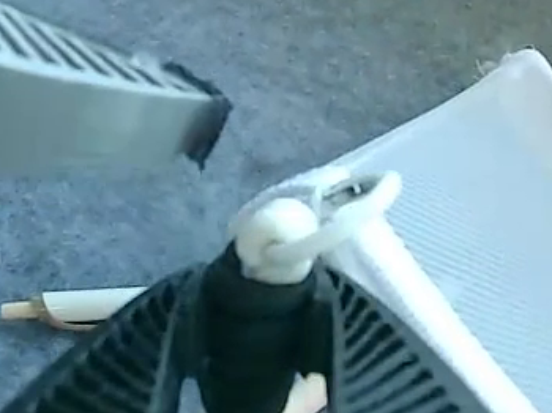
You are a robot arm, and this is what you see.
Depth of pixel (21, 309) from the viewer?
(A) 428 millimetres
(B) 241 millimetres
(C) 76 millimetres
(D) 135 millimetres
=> (B)
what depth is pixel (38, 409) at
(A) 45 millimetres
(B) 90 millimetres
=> (B)
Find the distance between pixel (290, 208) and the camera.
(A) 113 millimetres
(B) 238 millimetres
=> (A)
